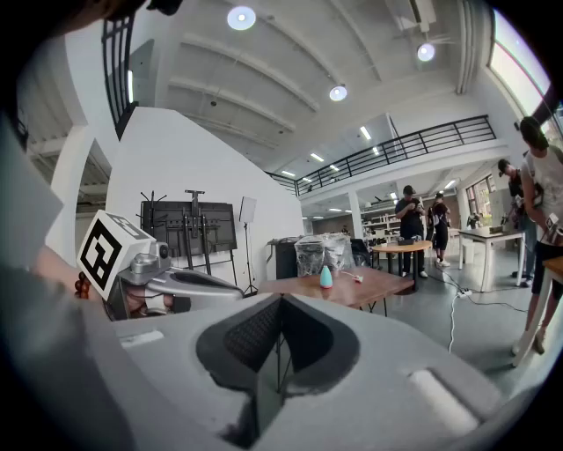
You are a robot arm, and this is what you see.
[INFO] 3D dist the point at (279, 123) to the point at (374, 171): 364 centimeters
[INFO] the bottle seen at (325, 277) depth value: 82 centimeters
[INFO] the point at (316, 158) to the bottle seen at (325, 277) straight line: 610 centimeters
